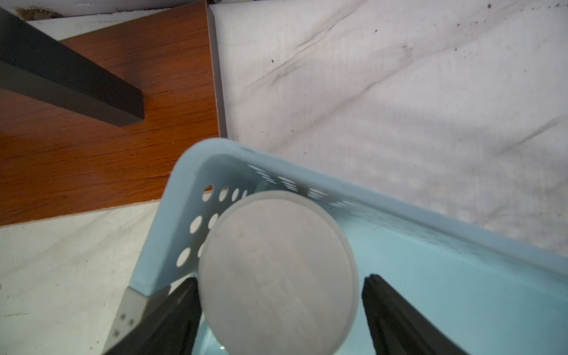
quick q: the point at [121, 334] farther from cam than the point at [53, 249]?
Nope.
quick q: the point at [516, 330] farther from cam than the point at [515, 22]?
Nope.
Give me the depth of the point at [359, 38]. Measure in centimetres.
It's about 16.3 cm away.
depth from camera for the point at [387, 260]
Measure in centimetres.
It's 14.3 cm away.
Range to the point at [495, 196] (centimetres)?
The point at [495, 196] sits about 14.0 cm away.
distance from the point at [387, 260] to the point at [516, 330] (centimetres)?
About 8.6 cm, straight-line.
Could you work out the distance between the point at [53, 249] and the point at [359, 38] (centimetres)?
Around 31.8 cm.
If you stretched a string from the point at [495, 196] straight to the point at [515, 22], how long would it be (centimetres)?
It comes to 12.6 cm.
